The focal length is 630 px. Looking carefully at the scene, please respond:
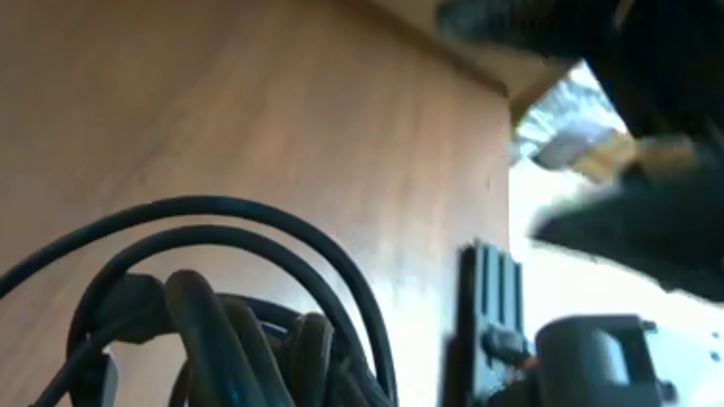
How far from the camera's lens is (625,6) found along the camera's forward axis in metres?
0.263

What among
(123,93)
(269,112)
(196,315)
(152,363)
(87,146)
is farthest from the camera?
(269,112)

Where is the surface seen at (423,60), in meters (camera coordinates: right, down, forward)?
(0.082, -0.195, 0.853)

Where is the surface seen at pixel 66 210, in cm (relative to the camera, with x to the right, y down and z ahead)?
(-22.5, 0.5, 45.5)

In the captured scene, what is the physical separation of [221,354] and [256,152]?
1.730 ft

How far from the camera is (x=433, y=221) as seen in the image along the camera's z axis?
0.671 m

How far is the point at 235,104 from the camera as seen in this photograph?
0.614 metres

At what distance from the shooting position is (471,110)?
33.15 inches

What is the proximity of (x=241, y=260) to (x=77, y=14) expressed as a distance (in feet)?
0.953

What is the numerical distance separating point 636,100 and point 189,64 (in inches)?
18.53

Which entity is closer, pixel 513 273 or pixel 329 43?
pixel 513 273

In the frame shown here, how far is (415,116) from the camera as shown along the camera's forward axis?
76.6 cm

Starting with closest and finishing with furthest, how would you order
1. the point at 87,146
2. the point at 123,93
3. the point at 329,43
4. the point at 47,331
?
the point at 47,331
the point at 87,146
the point at 123,93
the point at 329,43

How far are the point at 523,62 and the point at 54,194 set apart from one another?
0.679 metres

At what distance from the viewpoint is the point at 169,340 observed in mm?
444

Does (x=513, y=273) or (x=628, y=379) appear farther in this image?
(x=513, y=273)

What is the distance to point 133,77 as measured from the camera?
564mm

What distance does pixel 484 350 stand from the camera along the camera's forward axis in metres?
0.563

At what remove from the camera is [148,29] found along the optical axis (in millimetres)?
612

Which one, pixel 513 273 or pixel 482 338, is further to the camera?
pixel 513 273

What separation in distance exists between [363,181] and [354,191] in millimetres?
22

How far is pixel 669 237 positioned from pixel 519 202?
0.589m

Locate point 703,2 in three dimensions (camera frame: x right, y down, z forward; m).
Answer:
(0.118, -0.070, 0.224)
